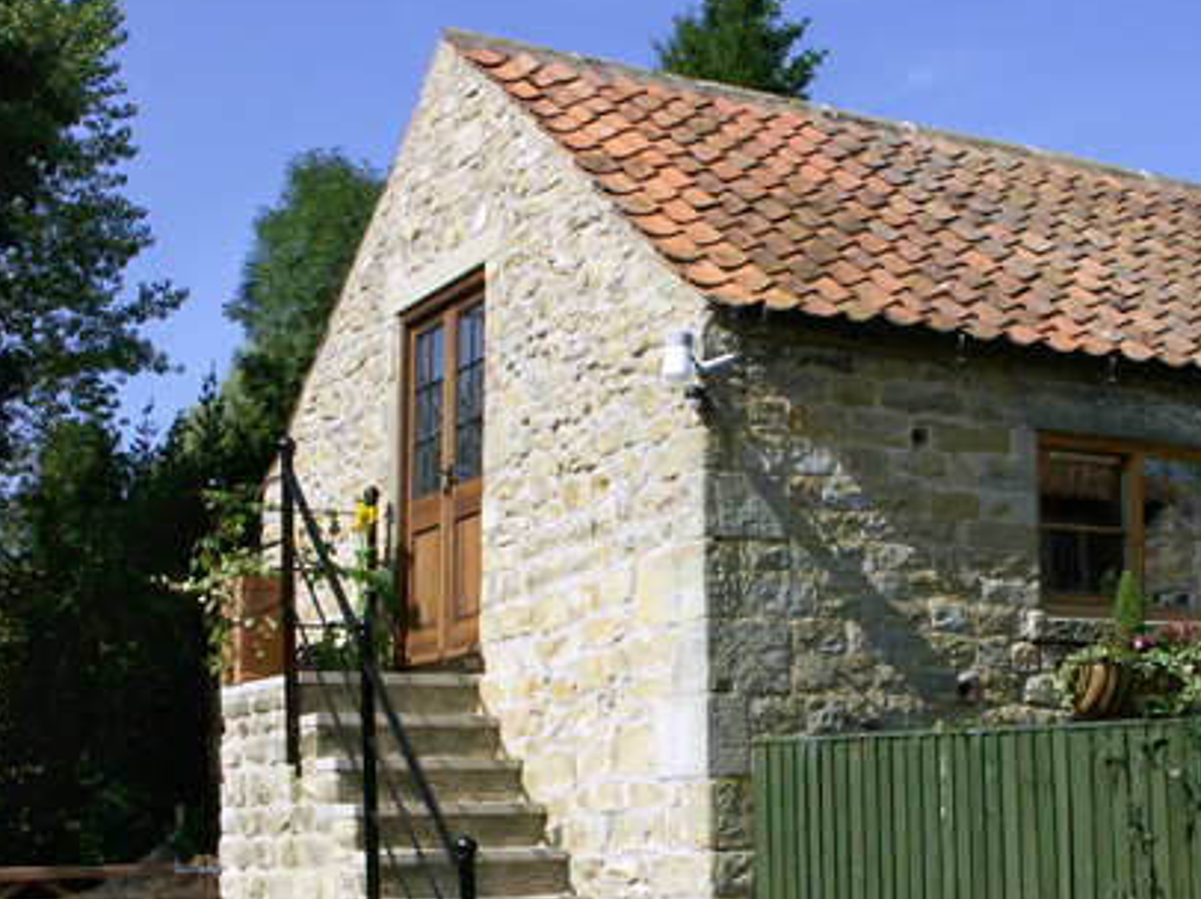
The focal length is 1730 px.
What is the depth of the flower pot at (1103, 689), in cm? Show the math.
Edge pixels: (1070, 689), (1144, 689)
Actual size ≈ 34.9 cm
Size in pixels = 1144 - 1070 = 74 px
Depth = focal length * actual size / size in pixels = 1730 * 34.9 / 74 = 815.9 cm
